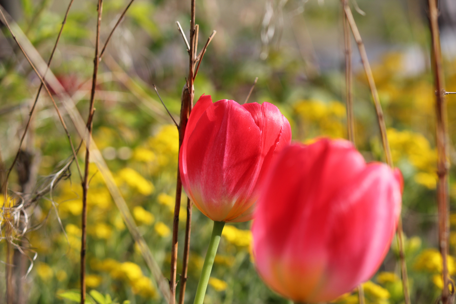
> Jaw opening for the tulip bud shape at [230, 155], in mm? A rough figure will do.
59 millimeters.
> Estimate the camera's range to the thin bare branch at [204, 51]. (in mm) A rough figure will do.
277 millimeters.
> Give me a length estimate for the thin bare branch at [204, 51]. (in mm) A rough figure will do.
28 millimeters.
